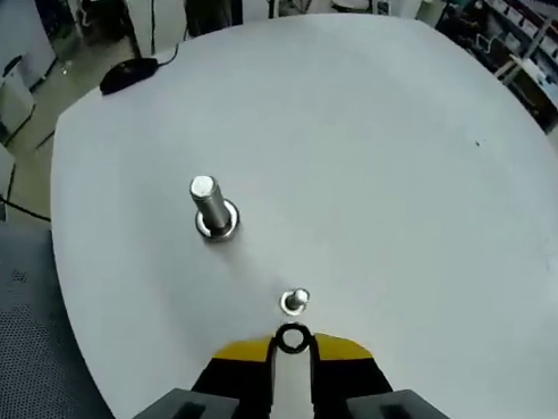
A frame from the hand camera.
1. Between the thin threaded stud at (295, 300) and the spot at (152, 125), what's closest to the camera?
thin threaded stud at (295, 300)
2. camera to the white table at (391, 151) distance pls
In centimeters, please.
25.4
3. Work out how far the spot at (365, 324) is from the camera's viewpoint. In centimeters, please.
17.3
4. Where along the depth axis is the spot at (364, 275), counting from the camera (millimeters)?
192
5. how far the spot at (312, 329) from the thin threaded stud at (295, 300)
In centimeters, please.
2.9
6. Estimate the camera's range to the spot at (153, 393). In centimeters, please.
13.7
